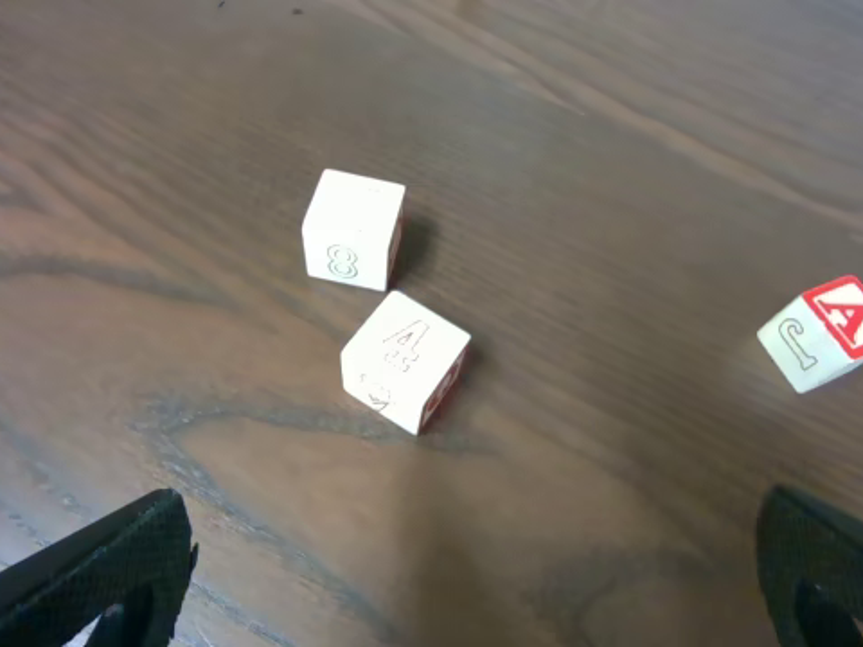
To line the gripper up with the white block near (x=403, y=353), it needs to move 0.7 inches to the left.
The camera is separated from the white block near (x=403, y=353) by 6.9 inches.
